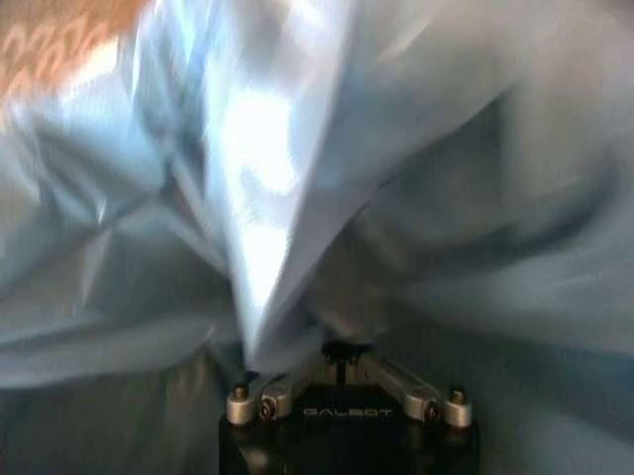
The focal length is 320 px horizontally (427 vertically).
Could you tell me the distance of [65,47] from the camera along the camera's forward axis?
0.448m
